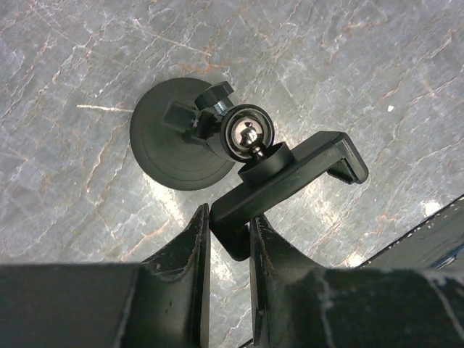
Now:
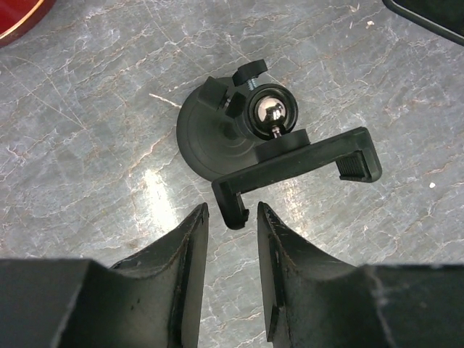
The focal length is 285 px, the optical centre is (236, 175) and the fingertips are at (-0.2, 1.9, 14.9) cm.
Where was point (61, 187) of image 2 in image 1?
[27, 221]
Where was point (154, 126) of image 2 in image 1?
[94, 136]
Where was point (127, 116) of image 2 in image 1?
[64, 134]
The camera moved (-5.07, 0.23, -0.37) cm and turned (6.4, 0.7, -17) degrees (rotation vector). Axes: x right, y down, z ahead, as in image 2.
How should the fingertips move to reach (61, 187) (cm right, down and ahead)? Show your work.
Same point in image 1: (27, 221)
Lens distortion: small
Without the rotation = (27, 221) rotated by (-6.4, -0.7, 17) degrees = (10, 189)
Shift in x = 10 - 61 = -51 px
Pixels from centre = 10 - 236 = -226 px
Depth = (focal length * move right - pixels from centre * move ahead) / shift = (285 * (-5.07) - (-226) * (-0.37)) / (-51) = (-1444.95 - 83.62) / (-51) = -1528.57 / (-51) = 30.0 cm
Right of the camera = (x - centre x) * depth / focal length = (61 - 236) * 30.0 / 285 = -18.4 cm
Down from the camera = (y - centre y) * depth / focal length = (187 - 175) * 30.0 / 285 = 1.3 cm
From the fingertips = (right, down, depth) - fingertips = (-18.4, 1.3, 30.0) - (-0.2, 1.9, 14.9) = (-18.2, -0.6, 15.1) cm
Between the fingers? no
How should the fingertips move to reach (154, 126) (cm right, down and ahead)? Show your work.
Same point in image 1: (94, 136)
Lens distortion: small
Without the rotation = (94, 136) rotated by (-6.4, -0.7, 17) degrees = (105, 128)
Shift in x = 105 - 154 = -49 px
Pixels from centre = 105 - 236 = -131 px
Depth = (focal length * move right - pixels from centre * move ahead) / shift = (285 * (-5.07) - (-131) * (-0.37)) / (-49) = (-1444.95 - 48.47) / (-49) = -1493.42 / (-49) = 30.5 cm
Right of the camera = (x - centre x) * depth / focal length = (154 - 236) * 30.5 / 285 = -8.8 cm
Down from the camera = (y - centre y) * depth / focal length = (126 - 175) * 30.5 / 285 = -5.2 cm
From the fingertips = (right, down, depth) - fingertips = (-8.8, -5.2, 30.5) - (-0.2, 1.9, 14.9) = (-8.6, -7.1, 15.6) cm
Between the fingers? no
